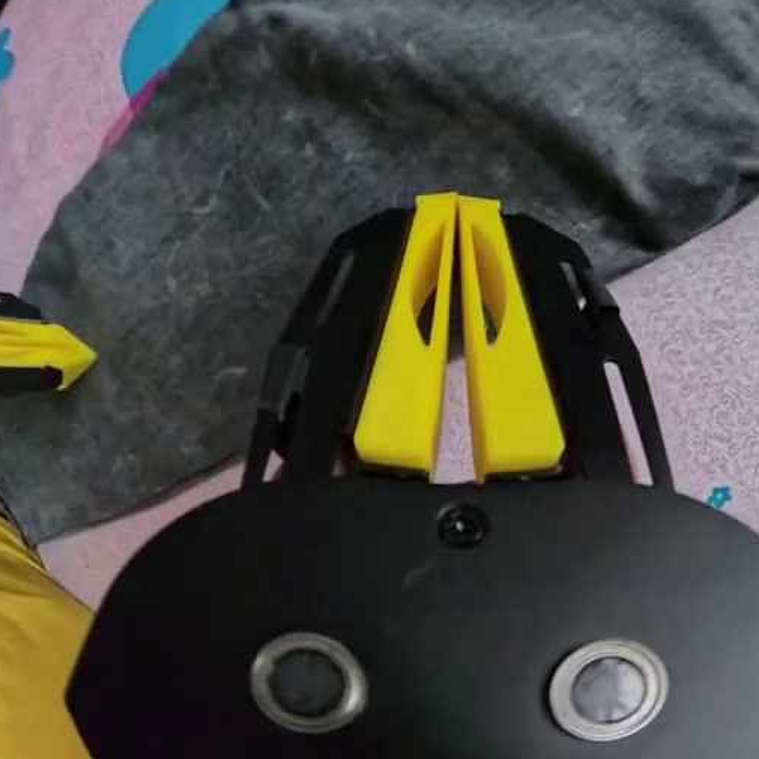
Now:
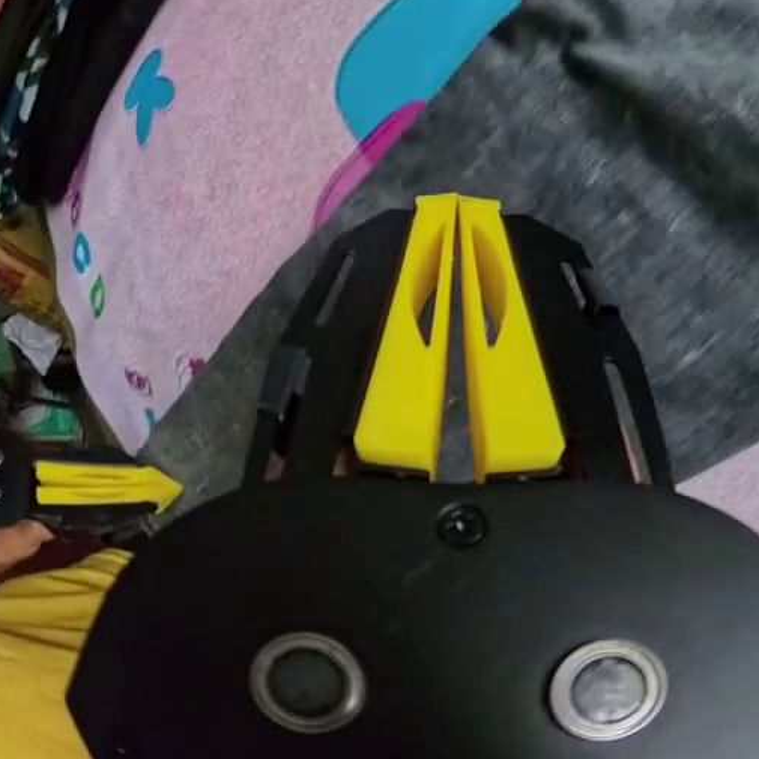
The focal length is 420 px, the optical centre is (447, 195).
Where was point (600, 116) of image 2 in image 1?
[291, 61]
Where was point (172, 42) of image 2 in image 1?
[19, 20]
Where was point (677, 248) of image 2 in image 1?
[351, 175]
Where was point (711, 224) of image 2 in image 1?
[385, 154]
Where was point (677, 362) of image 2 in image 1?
hidden
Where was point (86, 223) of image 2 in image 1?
out of view
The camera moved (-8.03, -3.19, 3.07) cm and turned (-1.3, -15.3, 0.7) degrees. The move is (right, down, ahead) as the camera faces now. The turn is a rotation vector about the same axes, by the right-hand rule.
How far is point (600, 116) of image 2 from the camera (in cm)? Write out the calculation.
In image 1: (291, 61)
Lens distortion: too large to triangulate
Estimated depth: about 15.4 cm
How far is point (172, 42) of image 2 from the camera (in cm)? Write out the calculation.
In image 1: (19, 20)
Lens distortion: too large to triangulate
Estimated depth: about 29.8 cm
